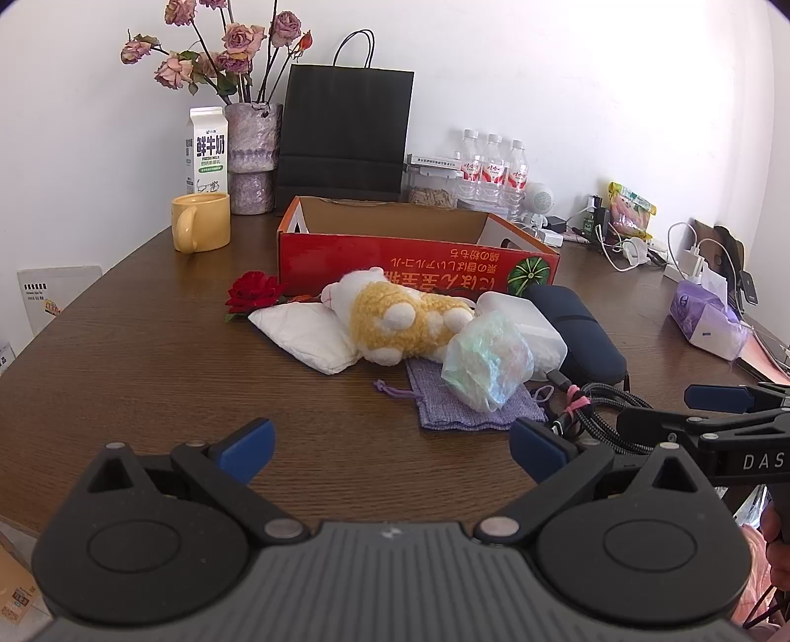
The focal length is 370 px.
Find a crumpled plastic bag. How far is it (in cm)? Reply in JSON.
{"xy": [489, 361], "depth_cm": 22.6}
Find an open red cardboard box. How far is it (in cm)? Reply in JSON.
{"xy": [395, 262], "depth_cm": 38.1}
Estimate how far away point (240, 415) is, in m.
0.226
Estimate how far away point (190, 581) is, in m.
0.040
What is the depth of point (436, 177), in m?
0.705
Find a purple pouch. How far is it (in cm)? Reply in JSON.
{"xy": [454, 410], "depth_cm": 24.3}
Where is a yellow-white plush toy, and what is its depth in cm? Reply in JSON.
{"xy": [395, 316], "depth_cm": 25.7}
